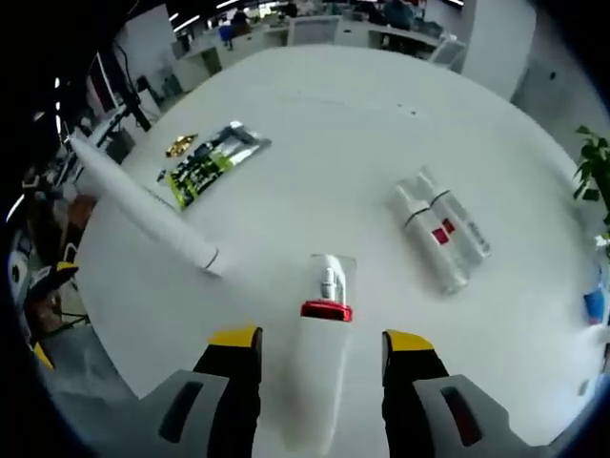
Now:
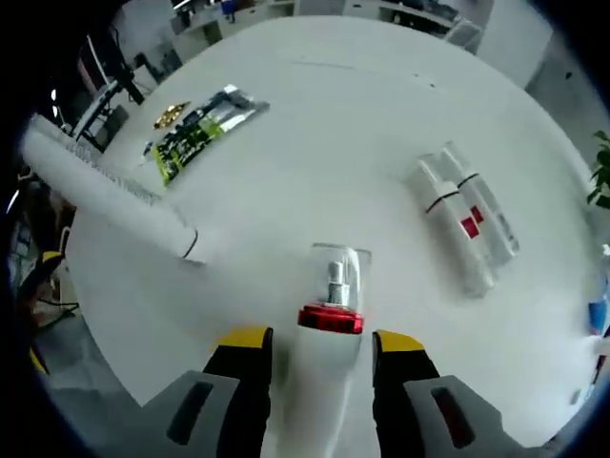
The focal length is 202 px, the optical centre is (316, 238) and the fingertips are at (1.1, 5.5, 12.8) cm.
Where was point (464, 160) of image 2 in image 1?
[435, 181]
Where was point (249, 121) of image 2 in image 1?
[254, 156]
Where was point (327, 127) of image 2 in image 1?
[320, 160]
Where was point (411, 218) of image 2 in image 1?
[391, 233]
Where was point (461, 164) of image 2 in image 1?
[433, 185]
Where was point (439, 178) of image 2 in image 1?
[413, 199]
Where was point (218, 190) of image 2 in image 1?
[231, 215]
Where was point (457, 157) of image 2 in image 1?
[430, 179]
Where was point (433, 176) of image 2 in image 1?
[407, 197]
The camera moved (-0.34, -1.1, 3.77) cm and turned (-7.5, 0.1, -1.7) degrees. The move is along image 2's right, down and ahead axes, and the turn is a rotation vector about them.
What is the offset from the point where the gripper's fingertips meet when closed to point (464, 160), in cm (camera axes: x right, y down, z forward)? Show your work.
In image 1: (435, 181)
Lens distortion: too large to triangulate
Estimated depth ≈ 13.9 cm
Right of the camera ≈ 13.6 cm
Down from the camera ≈ -7.2 cm
From the fingertips = (right, down, depth) - fingertips = (13.6, -7.2, 13.9) - (1.1, 5.5, 12.8) = (12.5, -12.7, 1.1) cm
Is that point where the fingertips would close? no
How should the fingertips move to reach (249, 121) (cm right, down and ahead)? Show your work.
In image 1: (254, 156)
Lens distortion: too large to triangulate
Estimated depth ≈ 20.0 cm
Right of the camera ≈ -8.0 cm
Down from the camera ≈ -13.8 cm
From the fingertips = (right, down, depth) - fingertips = (-8.0, -13.8, 20.0) - (1.1, 5.5, 12.8) = (-9.1, -19.3, 7.2) cm
Is that point where the fingertips would close? no
